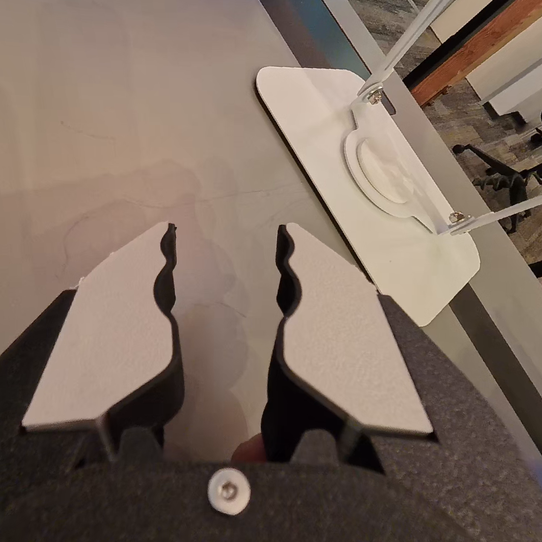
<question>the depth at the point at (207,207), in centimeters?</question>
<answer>Looks like 18.8 cm.</answer>
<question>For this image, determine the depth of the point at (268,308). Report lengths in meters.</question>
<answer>The point at (268,308) sits about 0.188 m away.</answer>
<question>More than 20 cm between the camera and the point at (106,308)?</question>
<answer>no</answer>
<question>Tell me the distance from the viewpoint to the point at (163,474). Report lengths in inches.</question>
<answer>Looks like 2.0 in.</answer>
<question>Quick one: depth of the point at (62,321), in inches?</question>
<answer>Approximately 3.0 in.</answer>
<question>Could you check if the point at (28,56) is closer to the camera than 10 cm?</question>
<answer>no</answer>
